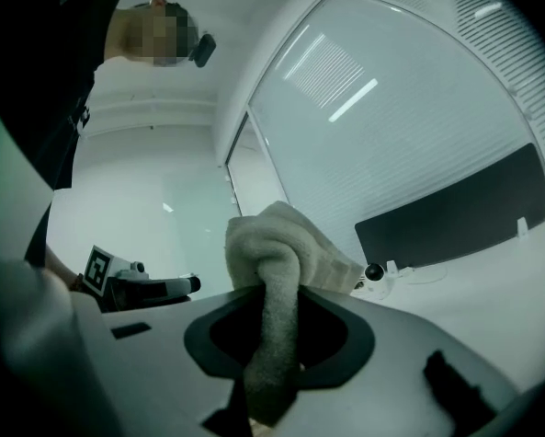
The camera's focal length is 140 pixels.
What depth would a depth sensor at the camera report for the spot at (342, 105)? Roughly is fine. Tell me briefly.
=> Depth: 0.52 meters.
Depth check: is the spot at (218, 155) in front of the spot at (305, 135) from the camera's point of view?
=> nope
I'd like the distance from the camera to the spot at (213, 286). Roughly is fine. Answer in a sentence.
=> It's about 1.44 meters away.
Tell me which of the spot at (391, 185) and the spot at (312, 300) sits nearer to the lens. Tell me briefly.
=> the spot at (312, 300)
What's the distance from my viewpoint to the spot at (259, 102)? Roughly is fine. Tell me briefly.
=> Somewhere near 1.03 meters.
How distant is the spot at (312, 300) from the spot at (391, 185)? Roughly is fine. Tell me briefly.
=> roughly 0.62 meters
